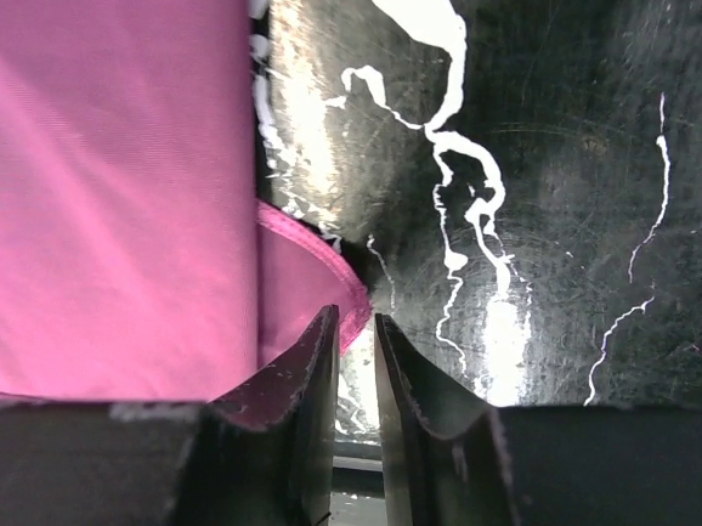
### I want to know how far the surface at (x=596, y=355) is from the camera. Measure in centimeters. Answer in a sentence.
The camera sees the surface at (x=596, y=355) at a depth of 15.6 centimeters.

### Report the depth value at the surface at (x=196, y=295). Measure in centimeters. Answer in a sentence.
Relative to the camera, the surface at (x=196, y=295) sits at a depth of 18.1 centimeters.

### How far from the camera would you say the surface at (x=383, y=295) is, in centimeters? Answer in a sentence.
The surface at (x=383, y=295) lies at roughly 16.4 centimeters from the camera.

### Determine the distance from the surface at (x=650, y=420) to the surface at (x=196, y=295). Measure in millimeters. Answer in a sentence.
The distance of the surface at (x=650, y=420) from the surface at (x=196, y=295) is about 169 millimeters.

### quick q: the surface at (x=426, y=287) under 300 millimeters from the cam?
yes

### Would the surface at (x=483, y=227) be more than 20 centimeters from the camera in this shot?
no

